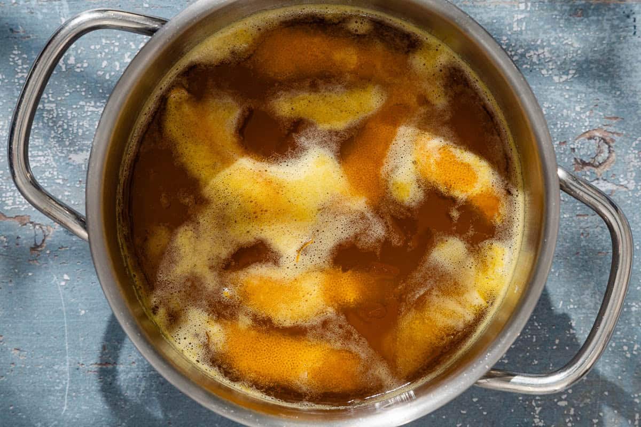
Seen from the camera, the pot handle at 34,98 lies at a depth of 39.5 centimeters.
